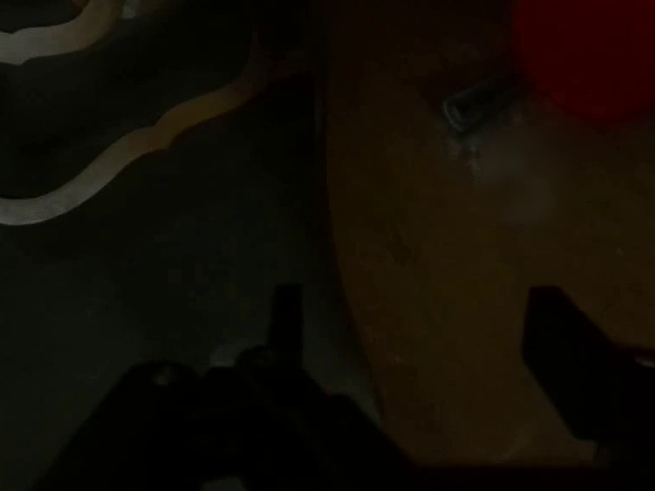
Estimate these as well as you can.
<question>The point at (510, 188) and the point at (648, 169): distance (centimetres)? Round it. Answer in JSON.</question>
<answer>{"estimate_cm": 6}</answer>
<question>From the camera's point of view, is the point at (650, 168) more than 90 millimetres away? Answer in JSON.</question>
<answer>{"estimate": true}</answer>
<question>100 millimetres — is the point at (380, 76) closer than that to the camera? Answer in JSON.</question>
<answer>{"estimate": false}</answer>
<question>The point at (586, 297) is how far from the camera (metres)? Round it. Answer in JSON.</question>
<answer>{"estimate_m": 0.28}</answer>
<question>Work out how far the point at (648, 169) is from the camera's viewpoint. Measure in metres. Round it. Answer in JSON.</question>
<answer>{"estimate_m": 0.23}</answer>
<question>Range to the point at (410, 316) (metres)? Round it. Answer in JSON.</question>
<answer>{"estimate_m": 0.40}</answer>
